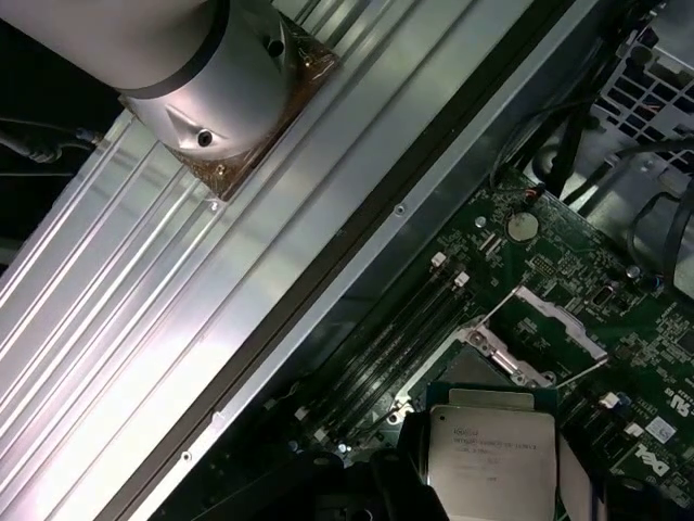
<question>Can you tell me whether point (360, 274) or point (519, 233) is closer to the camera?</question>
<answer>Point (360, 274)</answer>
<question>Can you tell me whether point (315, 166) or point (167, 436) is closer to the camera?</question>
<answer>Point (167, 436)</answer>
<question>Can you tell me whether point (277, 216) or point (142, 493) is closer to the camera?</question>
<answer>Point (142, 493)</answer>
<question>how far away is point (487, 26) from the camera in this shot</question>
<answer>~341 millimetres</answer>
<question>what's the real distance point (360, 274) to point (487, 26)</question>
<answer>~285 millimetres</answer>
